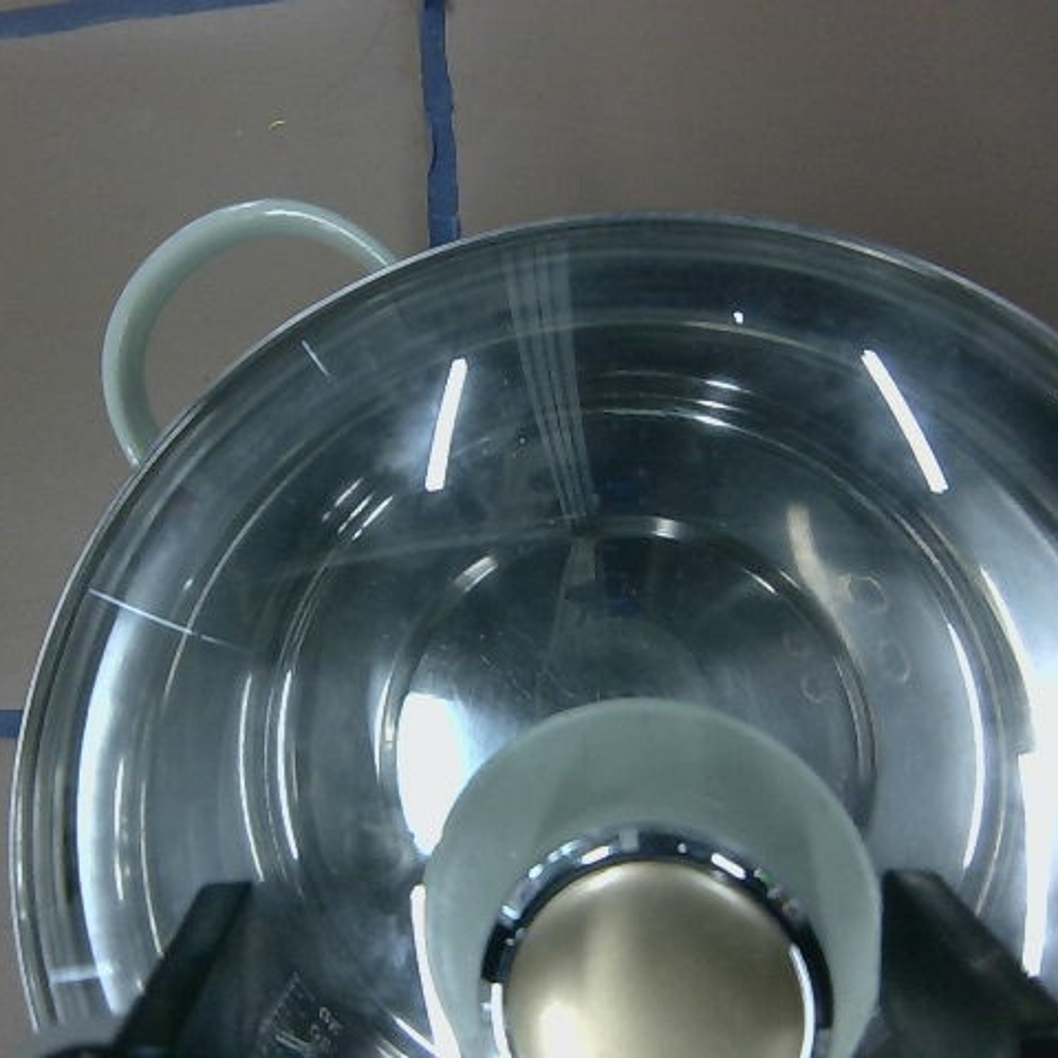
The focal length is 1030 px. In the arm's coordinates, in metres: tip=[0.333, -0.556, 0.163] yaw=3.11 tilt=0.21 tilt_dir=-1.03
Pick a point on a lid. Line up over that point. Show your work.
Lid: pixel (355, 622)
Going straight down, the gripper lands at: (560, 898)
Gap right in the picture ~ -0.057 m
Gap up in the picture ~ 0.041 m
Picture right, in the arm's axes = (cos(yaw), sin(yaw)) = (cos(3.11), sin(3.11)) = (-1.000, 0.032)
Picture up, in the arm's axes = (-sin(yaw), cos(yaw)) = (-0.032, -1.000)
Move = gap right * picture right + gap up * picture up = -0.057 * (-1.000, 0.032) + 0.041 * (-0.032, -1.000) = (0.056, -0.043) m
New position = tip + move = (0.333, -0.556) + (0.056, -0.043) = (0.389, -0.599) m
Distance to move = sqrt(0.056**2 + (-0.043)**2) = 0.071 m
Already lined up (within 0.02 m)? 0.071 >= 0.02, so no
